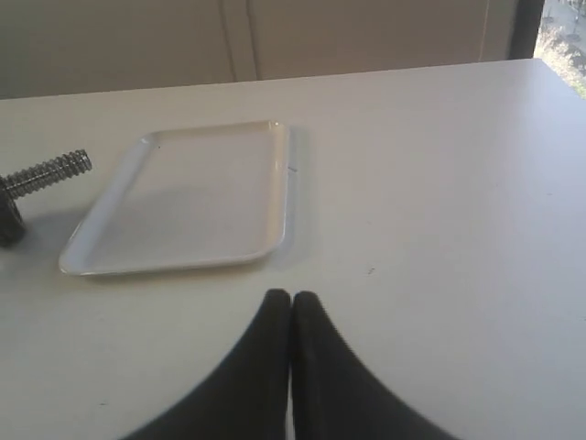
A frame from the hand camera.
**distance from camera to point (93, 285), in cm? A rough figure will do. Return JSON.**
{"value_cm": 37}

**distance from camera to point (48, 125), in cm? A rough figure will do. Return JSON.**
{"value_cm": 67}

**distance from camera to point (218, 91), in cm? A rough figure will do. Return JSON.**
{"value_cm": 70}

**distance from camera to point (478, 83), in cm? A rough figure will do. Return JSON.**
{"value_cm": 58}

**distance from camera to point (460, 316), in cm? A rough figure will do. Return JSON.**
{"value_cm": 29}

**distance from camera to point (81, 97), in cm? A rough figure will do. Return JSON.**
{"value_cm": 76}

